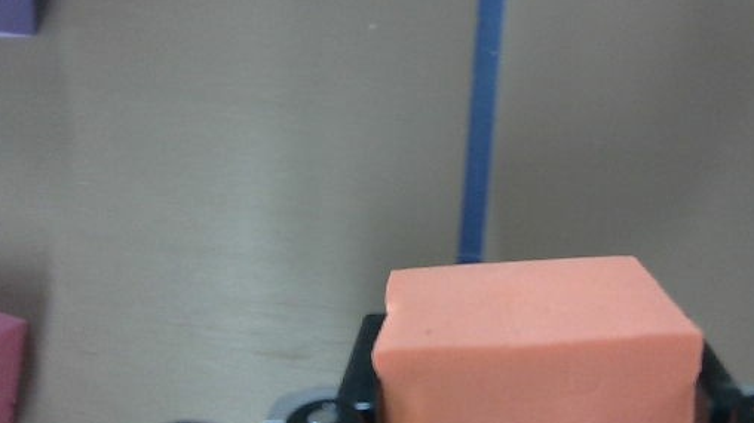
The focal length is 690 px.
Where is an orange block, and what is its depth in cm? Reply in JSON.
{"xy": [539, 377], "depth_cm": 12.9}
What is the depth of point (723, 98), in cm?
26.5
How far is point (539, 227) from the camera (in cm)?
27.4
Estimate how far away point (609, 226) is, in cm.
27.3
